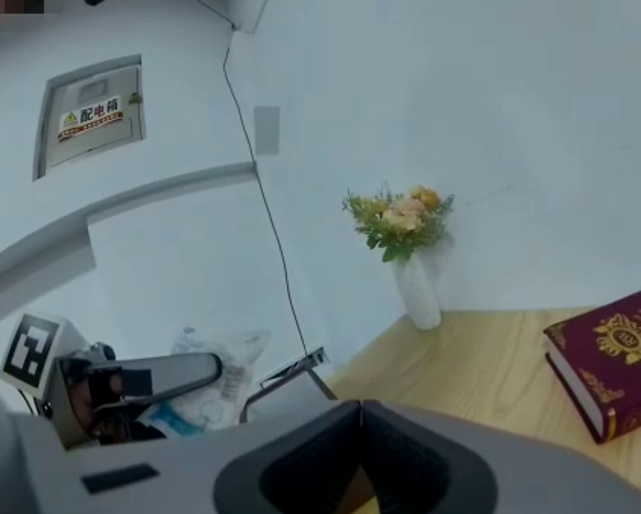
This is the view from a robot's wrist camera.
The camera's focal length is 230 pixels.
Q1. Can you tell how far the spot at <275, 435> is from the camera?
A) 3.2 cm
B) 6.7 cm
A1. B) 6.7 cm

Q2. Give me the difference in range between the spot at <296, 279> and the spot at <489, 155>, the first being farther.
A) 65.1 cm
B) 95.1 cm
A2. A) 65.1 cm

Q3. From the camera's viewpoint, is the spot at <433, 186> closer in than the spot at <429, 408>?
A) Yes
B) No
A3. B) No

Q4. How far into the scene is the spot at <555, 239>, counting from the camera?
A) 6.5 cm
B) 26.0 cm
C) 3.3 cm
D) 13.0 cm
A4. B) 26.0 cm

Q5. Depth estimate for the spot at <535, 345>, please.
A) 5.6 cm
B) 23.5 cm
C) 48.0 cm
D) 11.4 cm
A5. B) 23.5 cm

